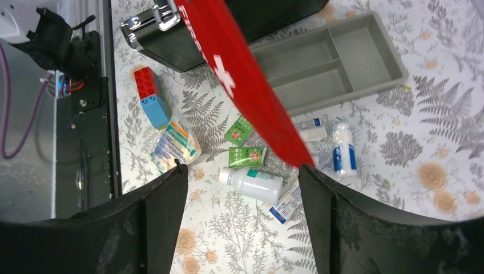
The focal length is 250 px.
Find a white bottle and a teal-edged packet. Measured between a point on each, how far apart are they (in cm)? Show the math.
White bottle: at (256, 185), depth ≈ 37.9 cm
Teal-edged packet: at (244, 156), depth ≈ 41.7 cm
Gap across the image ≈ 4.5 cm
Depth gap = 41.7 − 37.9 = 3.8 cm
Distance = √(gap across the image² + depth gap²) = √(4.5² + 3.8²) = 5.9 cm
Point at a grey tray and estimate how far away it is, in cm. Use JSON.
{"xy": [335, 64], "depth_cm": 43.7}
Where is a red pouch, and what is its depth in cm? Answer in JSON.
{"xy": [216, 16], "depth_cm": 14.1}
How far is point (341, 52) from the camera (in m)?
0.456
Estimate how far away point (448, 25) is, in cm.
43.3
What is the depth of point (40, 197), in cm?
48.9
